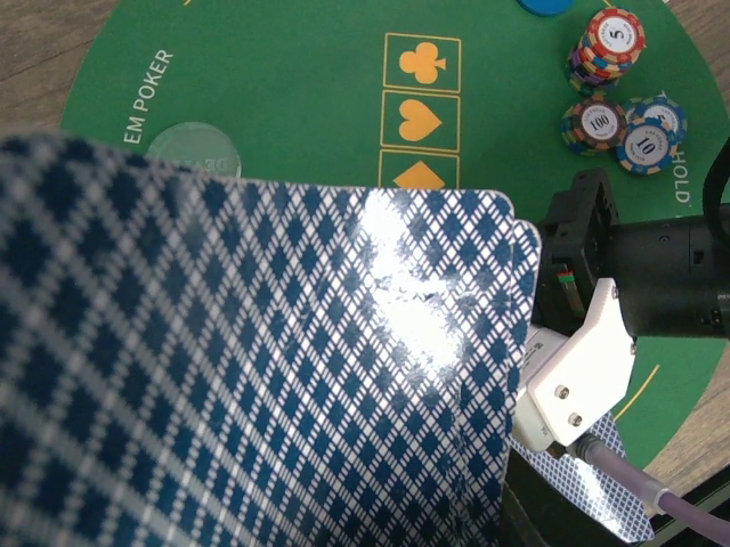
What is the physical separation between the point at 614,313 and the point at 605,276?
0.02 m

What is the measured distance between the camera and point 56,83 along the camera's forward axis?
11.95 inches

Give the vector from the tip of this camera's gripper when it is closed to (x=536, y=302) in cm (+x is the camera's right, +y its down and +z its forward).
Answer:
(8.0, -2.3, 12.1)

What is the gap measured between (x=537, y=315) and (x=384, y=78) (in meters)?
0.20

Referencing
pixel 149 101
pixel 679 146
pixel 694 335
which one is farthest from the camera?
pixel 679 146

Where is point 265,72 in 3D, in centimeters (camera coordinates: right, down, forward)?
(-7.4, -14.4, 31.2)

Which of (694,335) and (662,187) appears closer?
(694,335)

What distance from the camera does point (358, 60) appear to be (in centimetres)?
31.8

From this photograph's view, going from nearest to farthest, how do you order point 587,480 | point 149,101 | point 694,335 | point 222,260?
point 222,260, point 694,335, point 587,480, point 149,101

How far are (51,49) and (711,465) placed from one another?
1.749 ft

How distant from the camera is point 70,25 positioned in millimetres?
310

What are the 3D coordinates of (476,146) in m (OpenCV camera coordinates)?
(0.075, -0.093, 0.315)

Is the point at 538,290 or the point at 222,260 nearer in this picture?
the point at 222,260

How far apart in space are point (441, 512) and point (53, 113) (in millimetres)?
357

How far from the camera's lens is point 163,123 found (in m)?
0.30

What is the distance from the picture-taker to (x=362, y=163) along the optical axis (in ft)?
1.01

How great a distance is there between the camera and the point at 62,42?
12.12 inches

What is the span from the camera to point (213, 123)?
0.30 m

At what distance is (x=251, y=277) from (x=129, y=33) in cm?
34.8

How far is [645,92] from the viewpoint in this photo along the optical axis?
33.0 cm

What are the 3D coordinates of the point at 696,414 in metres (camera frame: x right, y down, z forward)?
(0.223, 0.093, 0.301)

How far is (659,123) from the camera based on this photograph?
12.33 inches

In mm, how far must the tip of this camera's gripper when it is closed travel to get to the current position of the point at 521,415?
106

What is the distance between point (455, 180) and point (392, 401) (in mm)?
270

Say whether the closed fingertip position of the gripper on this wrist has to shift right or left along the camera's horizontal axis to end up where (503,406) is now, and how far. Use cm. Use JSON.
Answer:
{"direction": "right", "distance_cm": 1.8}

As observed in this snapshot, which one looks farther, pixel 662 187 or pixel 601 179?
pixel 662 187

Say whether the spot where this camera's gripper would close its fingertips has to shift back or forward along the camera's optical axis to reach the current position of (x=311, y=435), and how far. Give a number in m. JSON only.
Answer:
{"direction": "back", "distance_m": 0.037}
